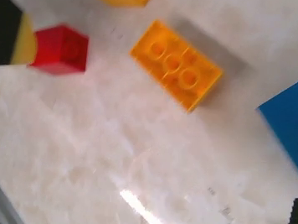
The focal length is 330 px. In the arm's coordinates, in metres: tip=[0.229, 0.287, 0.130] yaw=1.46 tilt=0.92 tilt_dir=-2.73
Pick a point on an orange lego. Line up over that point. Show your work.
Orange lego: at (177, 65)
Going straight down, the gripper lands at: (246, 206)
Error right in the picture ≈ -0.031 m
Error up in the picture ≈ 0.087 m
Picture right, in the arm's axes = (cos(yaw), sin(yaw)) = (cos(1.46), sin(1.46)) = (0.111, 0.994)
Picture up, in the arm's axes = (-sin(yaw), cos(yaw)) = (-0.994, 0.111)
Move = error right · picture right + error up · picture up = -0.031 · (0.111, 0.994) + 0.087 · (-0.994, 0.111) = (-0.090, -0.021) m
Goal = tip + move = (0.229, 0.287) + (-0.090, -0.021) = (0.139, 0.266) m
Distance to move = √((-0.090)² + (-0.021)²) = 0.092 m
Lined up before the move (within 0.02 m)? 0.092 ≥ 0.02, so no
